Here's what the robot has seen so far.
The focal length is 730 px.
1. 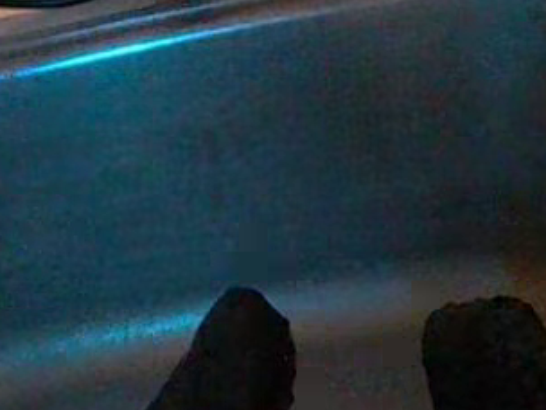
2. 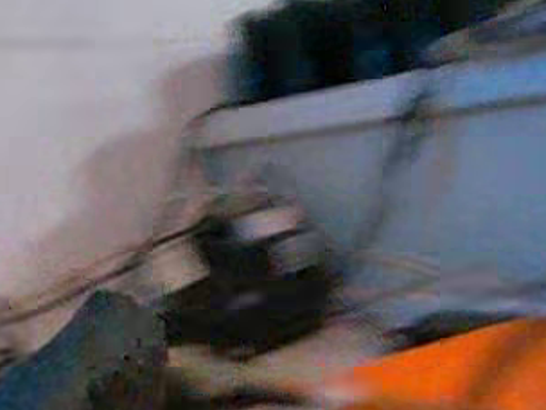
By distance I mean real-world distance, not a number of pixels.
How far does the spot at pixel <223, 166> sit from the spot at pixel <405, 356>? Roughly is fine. 0.48 m.
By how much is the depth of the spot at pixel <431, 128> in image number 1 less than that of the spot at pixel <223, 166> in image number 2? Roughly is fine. 0.54 m.
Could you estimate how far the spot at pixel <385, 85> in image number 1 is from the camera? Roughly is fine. 0.33 m.
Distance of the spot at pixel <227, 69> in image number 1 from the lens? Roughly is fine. 0.33 m.
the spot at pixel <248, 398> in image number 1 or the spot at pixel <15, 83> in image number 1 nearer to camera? The spot at pixel <248, 398> in image number 1.
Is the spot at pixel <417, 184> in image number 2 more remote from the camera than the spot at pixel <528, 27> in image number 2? Yes.
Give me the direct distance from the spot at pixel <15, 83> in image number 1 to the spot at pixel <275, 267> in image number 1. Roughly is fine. 0.15 m.
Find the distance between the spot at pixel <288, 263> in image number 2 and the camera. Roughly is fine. 0.68 m.
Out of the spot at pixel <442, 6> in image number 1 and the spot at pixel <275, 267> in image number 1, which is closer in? The spot at pixel <442, 6> in image number 1.
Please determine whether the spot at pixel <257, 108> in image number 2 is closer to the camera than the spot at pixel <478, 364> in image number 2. No.
